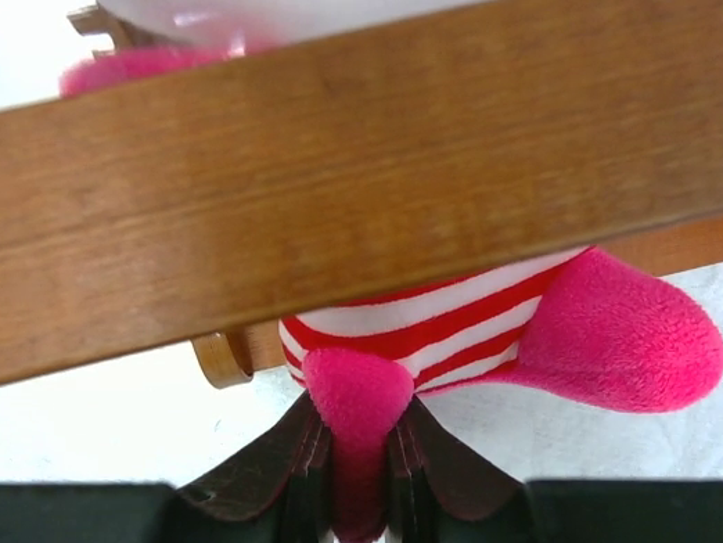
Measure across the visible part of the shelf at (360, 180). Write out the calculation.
Real size ≈ 1.8 cm
Opposite edges: (327, 40), (386, 289)
Size in pixels = sqrt((386 - 327)^2 + (289 - 40)^2) = 256 px
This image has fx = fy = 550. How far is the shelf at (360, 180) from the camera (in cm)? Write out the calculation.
Depth = focal length * real size / size in pixels = 550 * 1.8 / 256 = 3.9 cm
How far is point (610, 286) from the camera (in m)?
0.119
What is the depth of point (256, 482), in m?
0.079
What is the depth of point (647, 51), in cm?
3.9
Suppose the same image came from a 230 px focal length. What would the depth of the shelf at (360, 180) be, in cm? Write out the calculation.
Depth = focal length * real size / size in pixels = 230 * 1.8 / 256 = 1.6 cm
